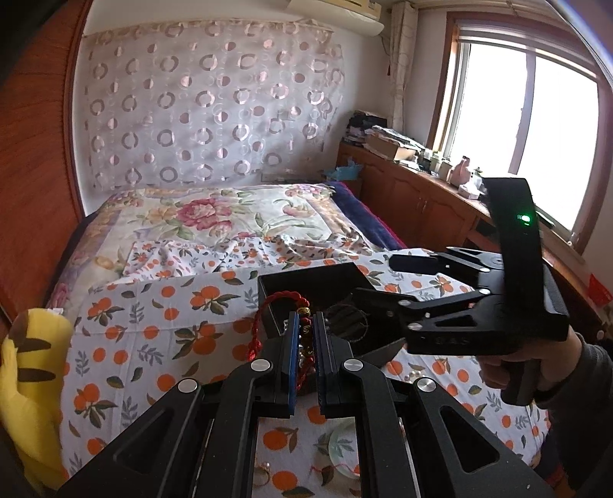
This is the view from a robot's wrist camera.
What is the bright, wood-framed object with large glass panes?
It is a window.

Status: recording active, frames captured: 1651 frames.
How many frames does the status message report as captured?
The status message reports 1651 frames captured.

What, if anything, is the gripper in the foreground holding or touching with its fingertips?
The gripper appears to be holding a red strand with beads.

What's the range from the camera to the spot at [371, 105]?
193.8 centimetres

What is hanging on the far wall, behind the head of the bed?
A pale curtain with circular patterns

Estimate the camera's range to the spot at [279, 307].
22.9 centimetres

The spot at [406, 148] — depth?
154.5 centimetres

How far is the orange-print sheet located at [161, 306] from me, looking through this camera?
26.5 centimetres

